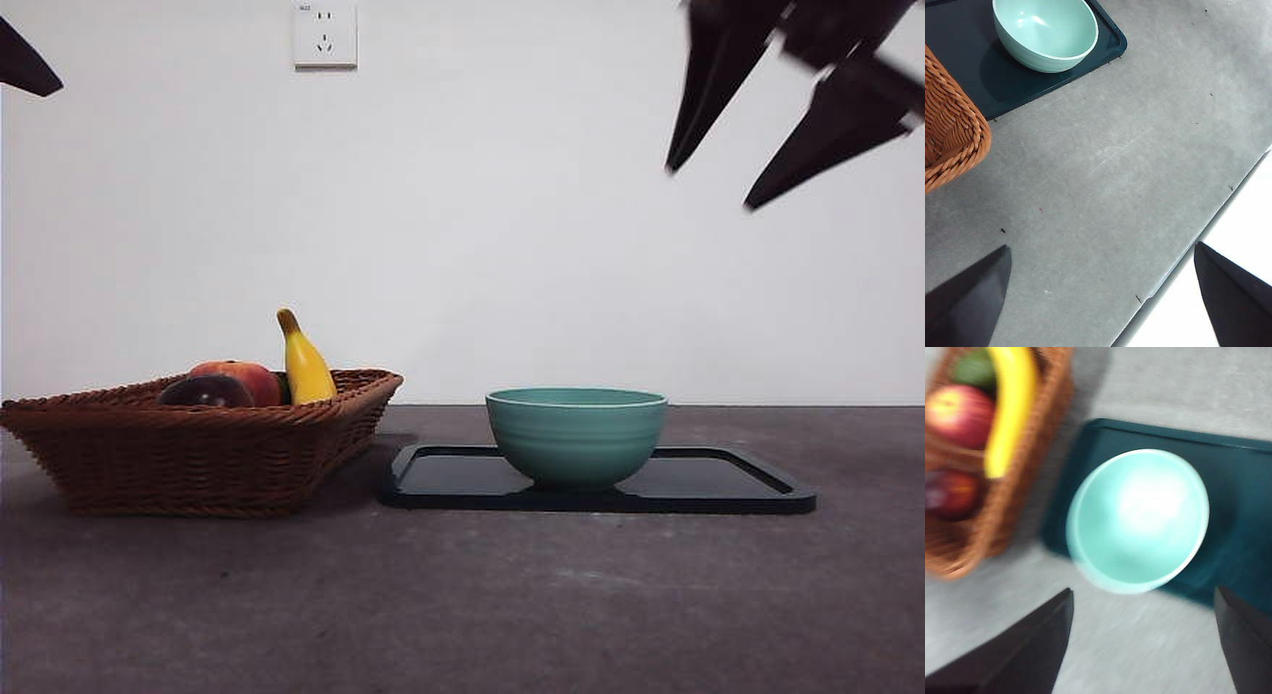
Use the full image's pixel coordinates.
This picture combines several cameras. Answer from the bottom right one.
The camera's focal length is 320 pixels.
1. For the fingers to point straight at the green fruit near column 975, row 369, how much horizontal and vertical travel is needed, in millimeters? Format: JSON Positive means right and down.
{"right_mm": -195, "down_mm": -98}
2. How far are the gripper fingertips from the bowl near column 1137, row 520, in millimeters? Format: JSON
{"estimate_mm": 211}
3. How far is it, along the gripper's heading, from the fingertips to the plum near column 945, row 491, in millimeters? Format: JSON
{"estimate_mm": 230}
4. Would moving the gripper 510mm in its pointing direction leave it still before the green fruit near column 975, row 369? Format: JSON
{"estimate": false}
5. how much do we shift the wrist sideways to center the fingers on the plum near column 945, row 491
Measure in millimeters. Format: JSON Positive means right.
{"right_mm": -209}
